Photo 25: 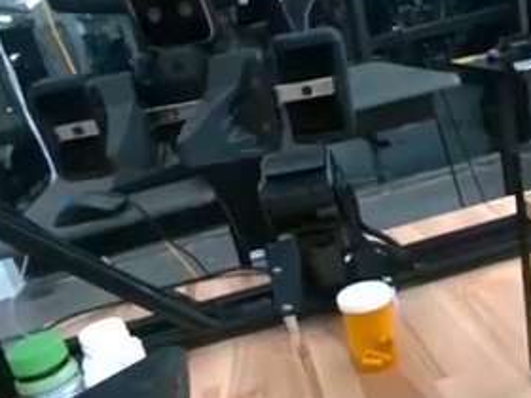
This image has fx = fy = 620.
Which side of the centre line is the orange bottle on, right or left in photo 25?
Right
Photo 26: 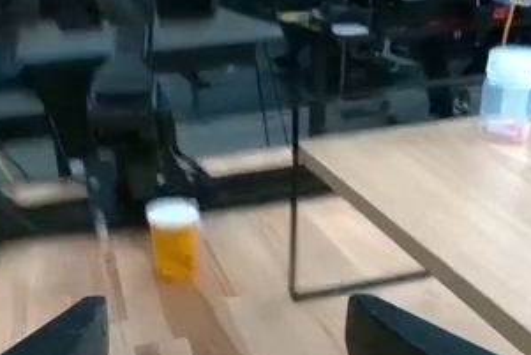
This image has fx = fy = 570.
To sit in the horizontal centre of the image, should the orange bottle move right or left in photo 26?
Right
